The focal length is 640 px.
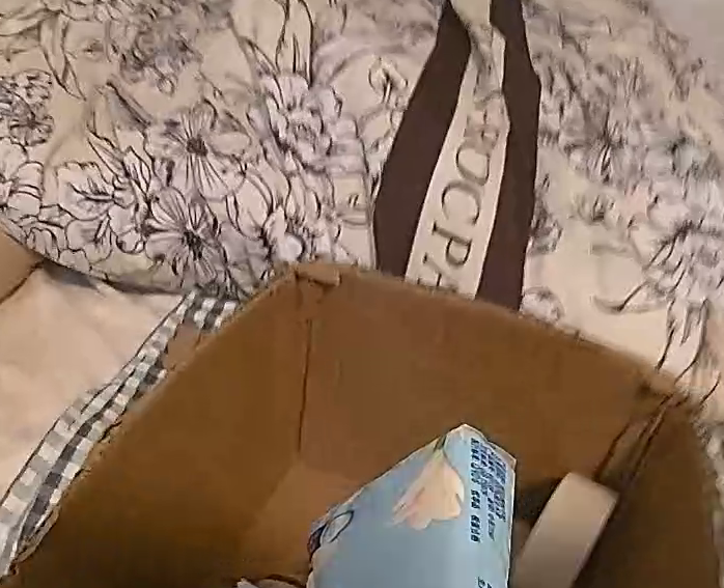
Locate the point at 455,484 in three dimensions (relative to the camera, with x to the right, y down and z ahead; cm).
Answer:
(1.6, 3.2, 10.3)

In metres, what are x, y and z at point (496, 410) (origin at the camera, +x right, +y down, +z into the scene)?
(0.069, 0.059, 0.322)

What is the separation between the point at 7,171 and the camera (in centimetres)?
47.2

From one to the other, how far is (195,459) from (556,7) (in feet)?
1.940

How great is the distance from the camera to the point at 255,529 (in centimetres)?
33.5

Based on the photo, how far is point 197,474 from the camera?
0.850 ft

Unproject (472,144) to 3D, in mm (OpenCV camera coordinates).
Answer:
(81, -117, 477)

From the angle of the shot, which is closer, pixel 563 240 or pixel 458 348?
pixel 458 348

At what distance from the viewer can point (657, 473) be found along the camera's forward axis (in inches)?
10.74

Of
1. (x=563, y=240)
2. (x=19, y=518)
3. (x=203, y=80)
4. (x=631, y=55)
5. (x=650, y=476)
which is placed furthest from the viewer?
(x=631, y=55)

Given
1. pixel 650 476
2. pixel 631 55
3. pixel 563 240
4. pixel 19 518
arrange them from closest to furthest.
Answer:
pixel 650 476 → pixel 19 518 → pixel 563 240 → pixel 631 55

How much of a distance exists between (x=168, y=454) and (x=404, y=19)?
47.5 cm

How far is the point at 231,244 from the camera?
1.610 ft

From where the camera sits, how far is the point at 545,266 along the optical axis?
46.5 centimetres

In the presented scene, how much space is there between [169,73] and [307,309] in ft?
1.070

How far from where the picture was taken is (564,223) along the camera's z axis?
47.8 cm

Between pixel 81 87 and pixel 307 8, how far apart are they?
0.690ft

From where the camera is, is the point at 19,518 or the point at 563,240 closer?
the point at 19,518

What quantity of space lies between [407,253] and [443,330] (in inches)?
6.50

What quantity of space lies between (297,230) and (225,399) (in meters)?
0.229

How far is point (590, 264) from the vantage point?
466 millimetres

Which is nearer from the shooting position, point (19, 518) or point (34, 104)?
point (19, 518)

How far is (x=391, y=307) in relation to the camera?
318 millimetres
